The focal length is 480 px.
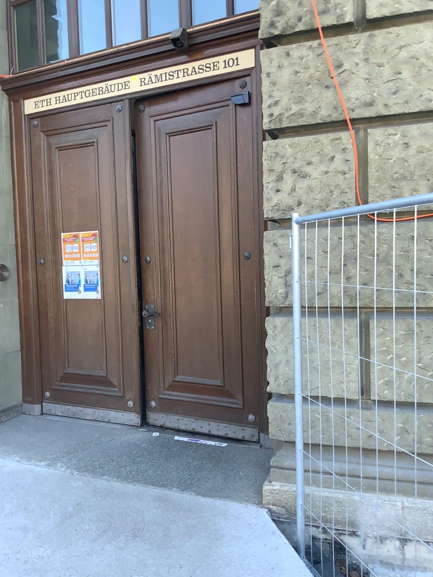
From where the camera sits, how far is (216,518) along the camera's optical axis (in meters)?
2.67

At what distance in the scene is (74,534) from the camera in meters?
2.57

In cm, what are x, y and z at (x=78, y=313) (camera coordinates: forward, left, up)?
(439, 125, -29)

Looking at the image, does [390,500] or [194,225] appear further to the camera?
[194,225]

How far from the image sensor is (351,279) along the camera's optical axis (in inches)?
100

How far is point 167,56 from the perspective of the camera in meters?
3.80

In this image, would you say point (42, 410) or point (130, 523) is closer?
point (130, 523)

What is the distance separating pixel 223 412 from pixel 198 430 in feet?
0.86

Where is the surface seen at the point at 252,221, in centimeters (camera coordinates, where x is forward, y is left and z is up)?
(362, -28, 46)

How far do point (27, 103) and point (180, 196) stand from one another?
6.08 feet

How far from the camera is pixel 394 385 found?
254cm

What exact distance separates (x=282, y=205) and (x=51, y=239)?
2.59 metres

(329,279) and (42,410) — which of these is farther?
(42,410)

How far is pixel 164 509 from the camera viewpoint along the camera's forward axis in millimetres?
2783

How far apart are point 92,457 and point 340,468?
1.82m

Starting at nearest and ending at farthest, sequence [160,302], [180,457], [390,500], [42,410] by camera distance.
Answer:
1. [390,500]
2. [180,457]
3. [160,302]
4. [42,410]

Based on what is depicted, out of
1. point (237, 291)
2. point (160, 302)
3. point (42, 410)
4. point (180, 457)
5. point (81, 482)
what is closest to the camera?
point (81, 482)

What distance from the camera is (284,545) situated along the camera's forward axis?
2.42m

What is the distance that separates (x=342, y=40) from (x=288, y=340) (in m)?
1.67

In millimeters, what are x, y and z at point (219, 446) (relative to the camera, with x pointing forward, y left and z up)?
(3637, -24, -1249)

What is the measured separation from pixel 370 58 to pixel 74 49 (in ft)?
9.40

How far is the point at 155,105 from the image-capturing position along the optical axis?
13.0ft

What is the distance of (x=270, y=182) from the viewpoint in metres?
2.71
